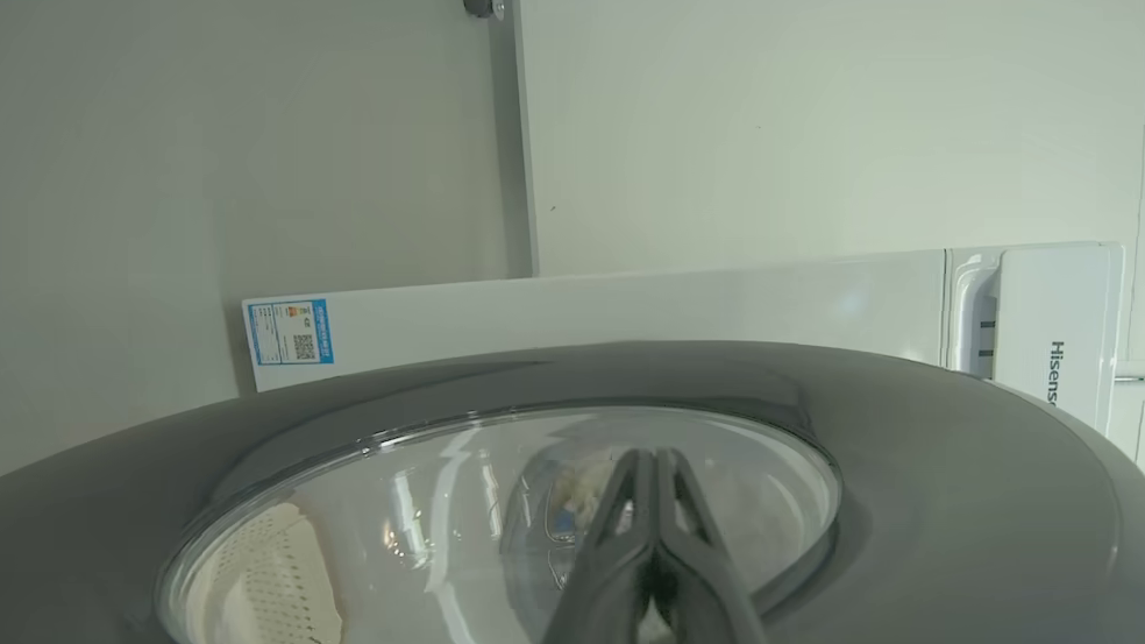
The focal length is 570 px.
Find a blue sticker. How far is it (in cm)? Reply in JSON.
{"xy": [290, 323], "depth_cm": 56.0}
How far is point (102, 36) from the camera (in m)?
0.565
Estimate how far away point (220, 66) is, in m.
0.714
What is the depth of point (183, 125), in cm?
65.4
